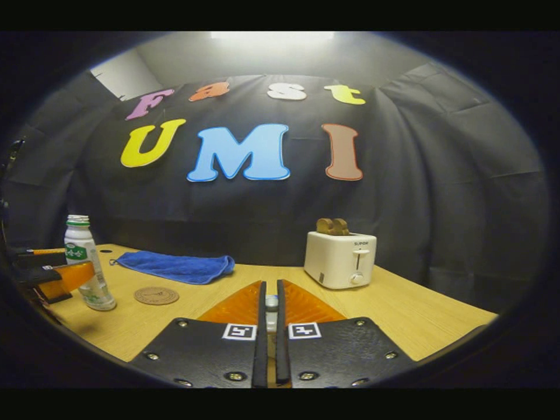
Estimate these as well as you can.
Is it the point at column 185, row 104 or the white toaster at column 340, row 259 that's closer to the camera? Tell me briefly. the white toaster at column 340, row 259
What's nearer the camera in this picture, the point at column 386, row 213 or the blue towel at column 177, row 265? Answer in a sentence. It's the blue towel at column 177, row 265.
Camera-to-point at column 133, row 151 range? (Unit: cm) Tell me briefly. 57.7cm or so.
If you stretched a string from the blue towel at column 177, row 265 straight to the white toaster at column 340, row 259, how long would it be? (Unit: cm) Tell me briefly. About 45.6cm apart.
